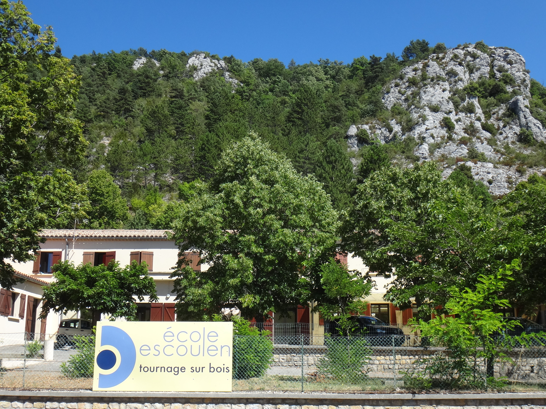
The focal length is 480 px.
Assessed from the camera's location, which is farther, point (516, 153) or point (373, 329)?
point (516, 153)

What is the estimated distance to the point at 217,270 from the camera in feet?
74.7

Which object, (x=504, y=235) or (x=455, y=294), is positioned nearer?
(x=455, y=294)

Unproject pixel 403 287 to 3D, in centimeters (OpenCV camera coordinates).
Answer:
(654, 414, 2408)

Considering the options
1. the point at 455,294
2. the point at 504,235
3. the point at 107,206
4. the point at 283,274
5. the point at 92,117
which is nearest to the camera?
the point at 455,294

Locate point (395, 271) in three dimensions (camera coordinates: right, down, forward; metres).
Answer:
(5.69, 3.10, 22.32)

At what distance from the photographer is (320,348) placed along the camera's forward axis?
13.2 m

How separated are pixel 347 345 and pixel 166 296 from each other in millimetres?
20415

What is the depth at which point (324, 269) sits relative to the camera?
860 inches

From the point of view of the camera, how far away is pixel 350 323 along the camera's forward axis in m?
19.4

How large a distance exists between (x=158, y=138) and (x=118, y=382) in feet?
202

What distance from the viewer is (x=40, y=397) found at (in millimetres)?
10806

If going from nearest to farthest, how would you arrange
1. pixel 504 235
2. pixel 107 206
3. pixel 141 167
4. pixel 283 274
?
pixel 504 235
pixel 283 274
pixel 107 206
pixel 141 167

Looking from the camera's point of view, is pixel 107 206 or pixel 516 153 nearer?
pixel 107 206

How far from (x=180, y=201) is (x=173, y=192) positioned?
13.4m

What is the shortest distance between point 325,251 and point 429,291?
8.30 metres

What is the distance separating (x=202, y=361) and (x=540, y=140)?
3166 inches

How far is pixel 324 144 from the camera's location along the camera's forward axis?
66.7m

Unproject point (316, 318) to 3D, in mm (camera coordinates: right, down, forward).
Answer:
(2717, 7187, 30169)

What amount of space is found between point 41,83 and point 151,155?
49943mm

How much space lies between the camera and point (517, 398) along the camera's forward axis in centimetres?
1095

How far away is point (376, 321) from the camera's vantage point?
85.4ft

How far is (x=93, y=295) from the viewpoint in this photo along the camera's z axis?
2254cm
